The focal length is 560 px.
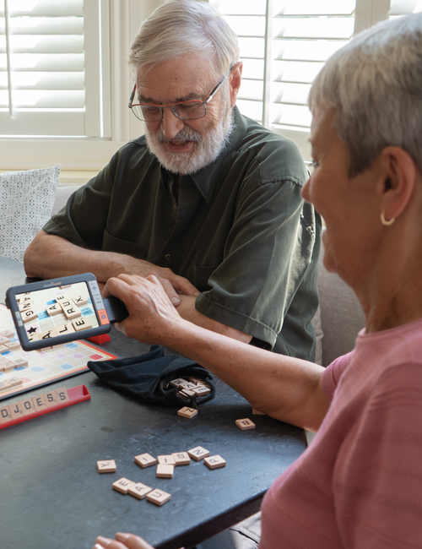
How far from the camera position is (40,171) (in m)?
2.68

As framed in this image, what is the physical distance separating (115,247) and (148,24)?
656 mm

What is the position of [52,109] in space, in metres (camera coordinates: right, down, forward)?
(-0.82, -0.85, 2.89)

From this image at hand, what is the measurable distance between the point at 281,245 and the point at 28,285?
1.90ft

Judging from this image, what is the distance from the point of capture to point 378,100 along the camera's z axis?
529 millimetres

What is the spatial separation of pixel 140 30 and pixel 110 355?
853 millimetres

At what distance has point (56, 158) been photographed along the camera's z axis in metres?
2.96

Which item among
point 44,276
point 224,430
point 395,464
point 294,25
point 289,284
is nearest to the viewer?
point 395,464

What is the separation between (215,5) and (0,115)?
1235 millimetres

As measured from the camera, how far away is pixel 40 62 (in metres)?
2.82

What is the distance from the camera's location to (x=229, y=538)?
1.24 meters

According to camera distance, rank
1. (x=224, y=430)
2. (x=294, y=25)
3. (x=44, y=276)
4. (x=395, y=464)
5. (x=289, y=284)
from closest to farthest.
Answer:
(x=395, y=464) → (x=224, y=430) → (x=289, y=284) → (x=44, y=276) → (x=294, y=25)

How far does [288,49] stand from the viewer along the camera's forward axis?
91.2 inches

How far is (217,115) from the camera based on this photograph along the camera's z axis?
1517 mm

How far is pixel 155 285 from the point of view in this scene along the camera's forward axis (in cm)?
114

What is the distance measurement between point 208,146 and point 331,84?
3.10 ft

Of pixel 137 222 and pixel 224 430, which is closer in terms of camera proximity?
pixel 224 430

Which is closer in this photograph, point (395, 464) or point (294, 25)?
point (395, 464)

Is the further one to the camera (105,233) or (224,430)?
(105,233)

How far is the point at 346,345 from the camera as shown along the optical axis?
6.10 feet

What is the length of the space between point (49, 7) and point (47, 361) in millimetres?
2250

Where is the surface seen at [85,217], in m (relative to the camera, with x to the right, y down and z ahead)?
(-0.41, -0.18, 1.82)

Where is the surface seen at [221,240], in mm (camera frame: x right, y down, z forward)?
(27, -89, 1457)
